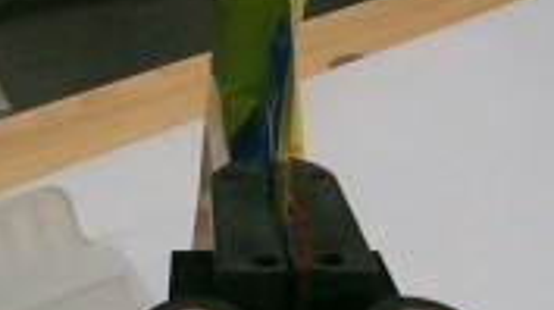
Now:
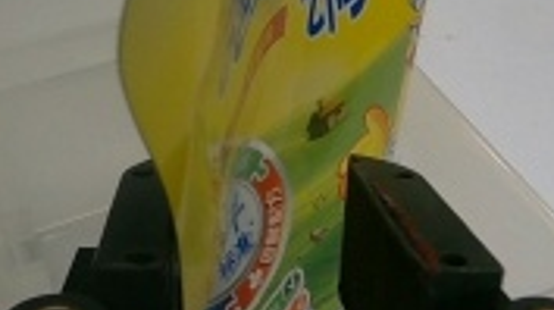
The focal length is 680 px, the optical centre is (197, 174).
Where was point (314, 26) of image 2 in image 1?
out of view
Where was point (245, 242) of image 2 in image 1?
out of view
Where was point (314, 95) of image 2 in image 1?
out of view
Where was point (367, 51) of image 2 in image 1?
out of view
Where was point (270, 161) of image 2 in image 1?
out of view
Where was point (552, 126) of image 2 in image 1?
out of view
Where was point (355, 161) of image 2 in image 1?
out of view
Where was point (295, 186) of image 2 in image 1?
out of view
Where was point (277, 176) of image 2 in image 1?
out of view
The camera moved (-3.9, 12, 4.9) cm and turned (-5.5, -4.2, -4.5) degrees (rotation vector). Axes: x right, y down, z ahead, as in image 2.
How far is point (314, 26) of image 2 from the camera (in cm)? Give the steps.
In image 1: out of view, so can't triangulate
Depth by eye ≈ 13.1 cm
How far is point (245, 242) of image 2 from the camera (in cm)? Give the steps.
In image 1: out of view, so can't triangulate
Depth by eye ≈ 14.0 cm
